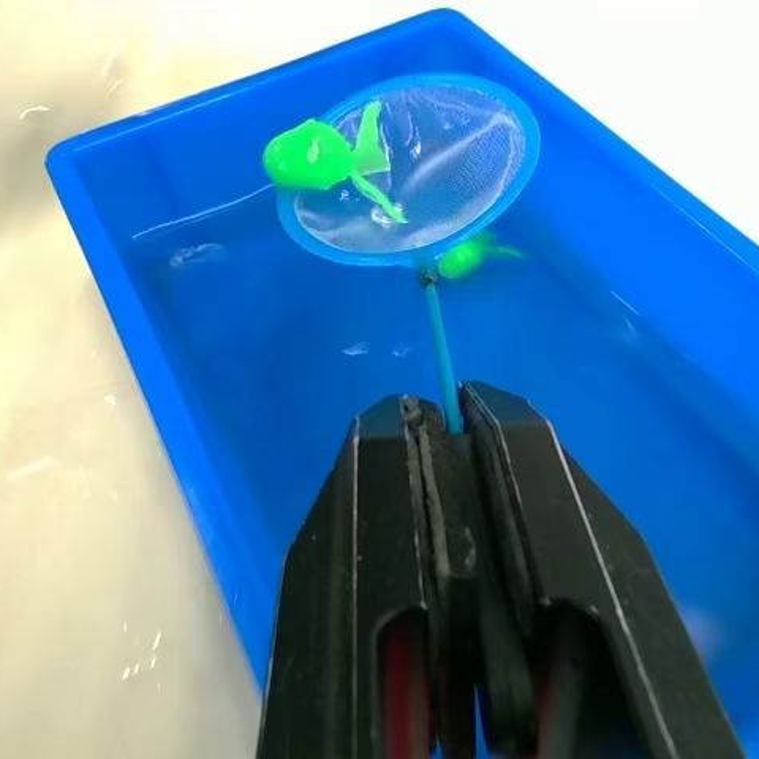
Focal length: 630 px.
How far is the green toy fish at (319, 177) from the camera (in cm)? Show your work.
Real size ~ 3.3 cm
Opposite edges: (283, 186), (387, 163)
Size in the image = sqrt((387 - 283)**2 + (186 - 163)**2) = 107 px
Depth = focal length * real size / size in the image = 630 * 3.3 / 107 = 19.4 cm
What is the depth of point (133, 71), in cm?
42.8
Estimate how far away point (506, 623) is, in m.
0.06
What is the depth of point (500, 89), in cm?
17.9
